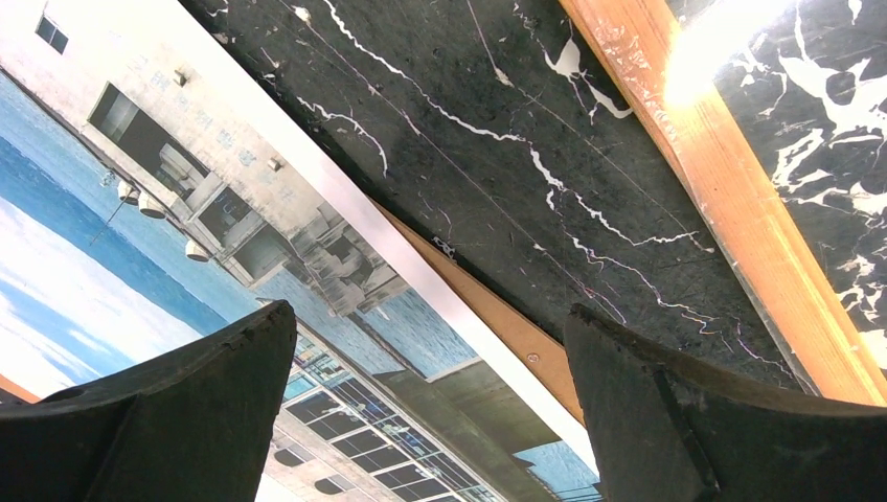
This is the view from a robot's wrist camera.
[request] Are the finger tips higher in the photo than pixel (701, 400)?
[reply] yes
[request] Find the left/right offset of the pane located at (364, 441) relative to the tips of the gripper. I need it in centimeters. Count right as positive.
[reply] -3.8
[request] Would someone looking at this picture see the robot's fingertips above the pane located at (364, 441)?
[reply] yes
